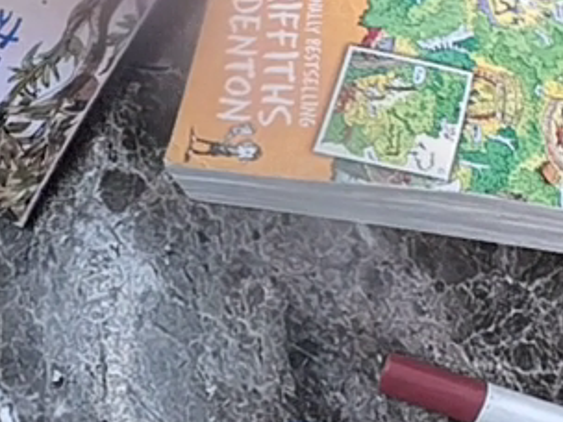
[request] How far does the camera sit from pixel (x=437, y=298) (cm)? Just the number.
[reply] 18.5
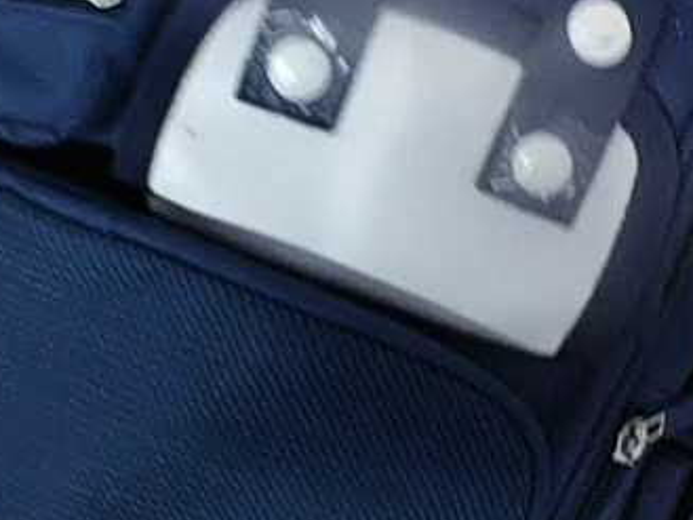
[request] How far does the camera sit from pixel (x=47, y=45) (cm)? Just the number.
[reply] 16.4
